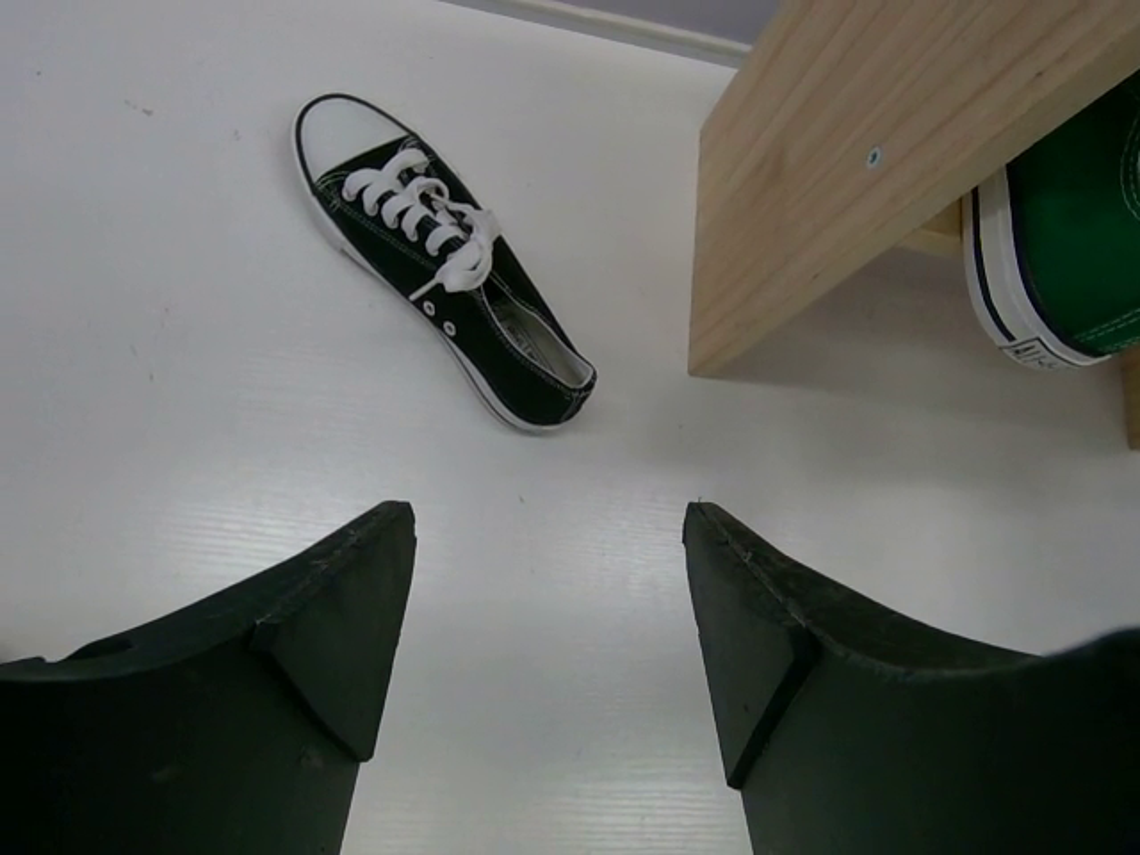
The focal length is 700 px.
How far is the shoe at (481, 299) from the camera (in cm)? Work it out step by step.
Real size ≈ 24.6 cm
Edge pixels: (301, 111), (581, 403)
Apparent size = √((581 - 301)² + (403 - 111)²) = 405 px
Distance from the camera = focal length × real size / apparent size = 700 × 24.6 / 405 = 42.5 cm
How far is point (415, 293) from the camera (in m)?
0.375
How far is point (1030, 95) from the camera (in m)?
0.215
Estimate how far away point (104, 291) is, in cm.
40.8
